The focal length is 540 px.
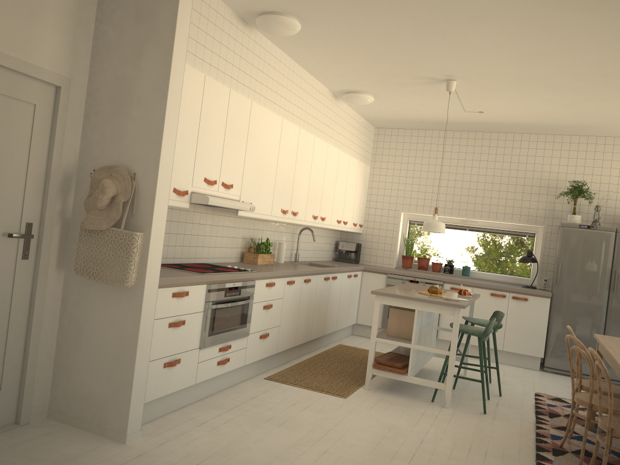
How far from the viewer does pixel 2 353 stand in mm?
2972

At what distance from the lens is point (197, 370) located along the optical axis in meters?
3.71

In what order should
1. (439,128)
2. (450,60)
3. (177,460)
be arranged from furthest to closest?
(439,128) > (450,60) > (177,460)

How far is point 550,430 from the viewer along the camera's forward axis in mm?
4097

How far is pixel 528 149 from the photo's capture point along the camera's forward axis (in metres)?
6.93

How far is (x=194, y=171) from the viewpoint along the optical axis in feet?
12.5

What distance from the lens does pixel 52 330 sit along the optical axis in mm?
3230

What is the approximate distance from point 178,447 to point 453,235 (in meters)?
5.26

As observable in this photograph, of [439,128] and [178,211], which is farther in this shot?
[439,128]

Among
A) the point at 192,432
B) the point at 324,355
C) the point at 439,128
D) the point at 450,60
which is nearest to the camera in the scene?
the point at 192,432

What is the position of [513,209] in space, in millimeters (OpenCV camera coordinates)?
(2634, -251, 6963)

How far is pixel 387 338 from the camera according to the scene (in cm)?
463

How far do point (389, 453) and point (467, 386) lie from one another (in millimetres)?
2133

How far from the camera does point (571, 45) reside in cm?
395

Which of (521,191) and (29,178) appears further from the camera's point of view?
(521,191)

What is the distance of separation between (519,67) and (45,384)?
4.28 metres

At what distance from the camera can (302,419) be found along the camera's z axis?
3756 millimetres

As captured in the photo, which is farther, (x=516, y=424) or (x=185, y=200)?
(x=516, y=424)

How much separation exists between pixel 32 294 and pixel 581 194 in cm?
581

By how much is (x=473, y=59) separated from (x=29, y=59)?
332 cm

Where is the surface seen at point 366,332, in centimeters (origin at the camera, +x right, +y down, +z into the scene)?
(75, 137, 711)

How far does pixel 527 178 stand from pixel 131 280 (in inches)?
218

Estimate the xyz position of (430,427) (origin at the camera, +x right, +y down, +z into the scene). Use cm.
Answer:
(88, 145, 390)
